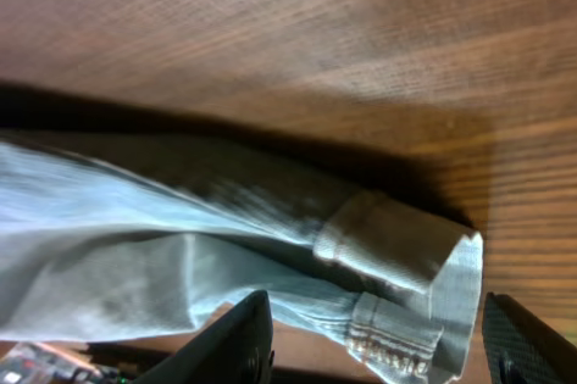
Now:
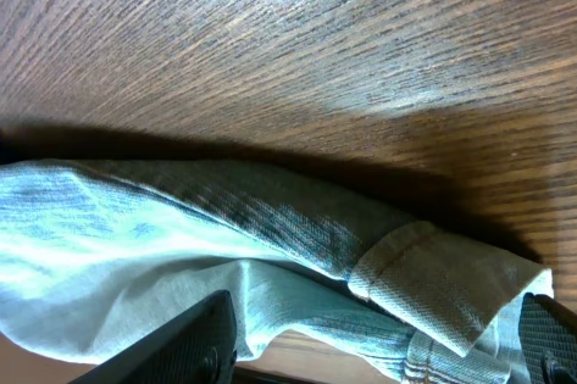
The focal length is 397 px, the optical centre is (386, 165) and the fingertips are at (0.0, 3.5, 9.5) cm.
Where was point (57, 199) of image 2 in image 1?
out of view
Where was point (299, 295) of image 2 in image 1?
[248, 265]
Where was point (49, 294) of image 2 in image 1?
out of view
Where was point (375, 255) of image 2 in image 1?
[339, 219]
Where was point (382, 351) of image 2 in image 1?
[329, 314]
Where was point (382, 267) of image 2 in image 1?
[347, 228]
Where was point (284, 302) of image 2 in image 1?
[233, 271]
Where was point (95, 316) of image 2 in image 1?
[14, 289]
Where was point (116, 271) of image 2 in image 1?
[42, 243]
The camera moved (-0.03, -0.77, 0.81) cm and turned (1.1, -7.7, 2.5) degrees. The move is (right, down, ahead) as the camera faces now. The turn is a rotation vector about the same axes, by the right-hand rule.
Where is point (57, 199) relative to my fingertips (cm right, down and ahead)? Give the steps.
Match in image 1: out of view, so can't triangulate
Depth by eye ≈ 15.6 cm
Right of the camera ≈ -13.1 cm
Down from the camera ≈ 1.3 cm
Offset = (right, down, depth) − fingertips = (-13.1, 1.3, 15.6) − (0.0, 3.5, 9.5) = (-13.1, -2.2, 6.1) cm
Would closing now pinch that exact spot? no
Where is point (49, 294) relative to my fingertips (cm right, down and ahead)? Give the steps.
Match in image 1: out of view, so can't triangulate
Depth by eye ≈ 22.8 cm
Right of the camera ≈ -19.6 cm
Down from the camera ≈ 7.5 cm
Offset = (right, down, depth) − fingertips = (-19.6, 7.5, 22.8) − (0.0, 3.5, 9.5) = (-19.6, 4.0, 13.3) cm
Would closing now pinch that exact spot? no
